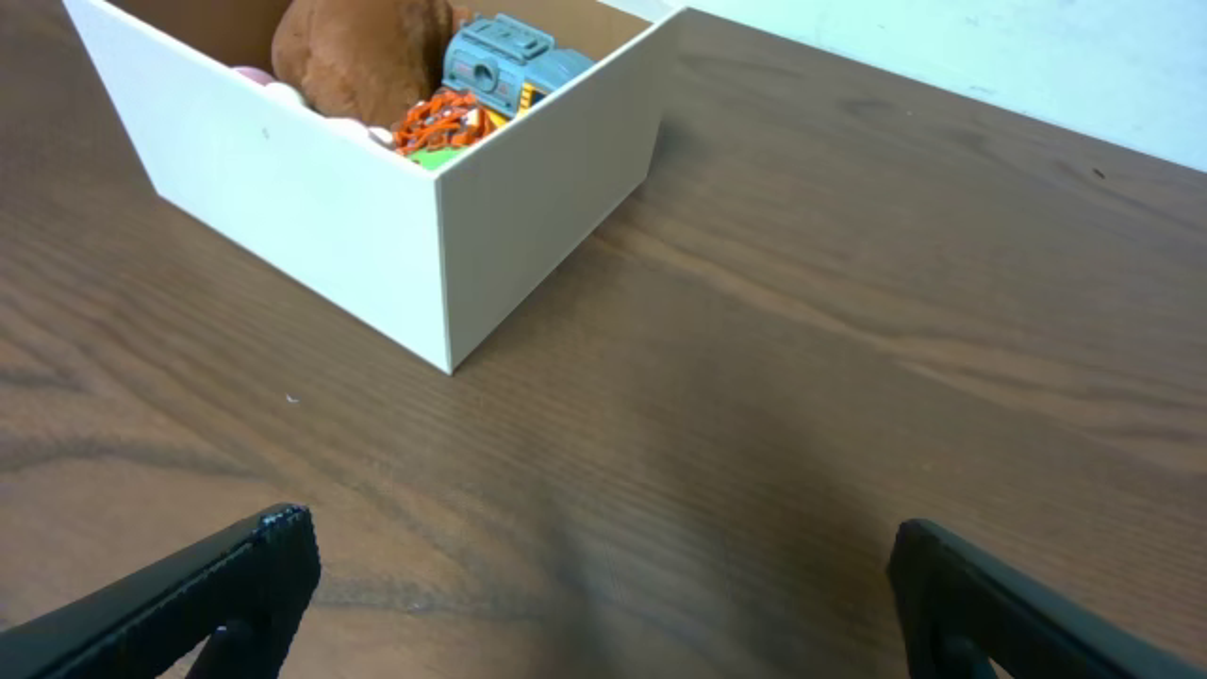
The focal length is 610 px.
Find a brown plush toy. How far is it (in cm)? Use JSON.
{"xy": [359, 48], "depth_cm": 29.0}
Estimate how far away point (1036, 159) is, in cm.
46.7
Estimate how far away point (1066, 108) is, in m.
0.503
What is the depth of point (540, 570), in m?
0.215
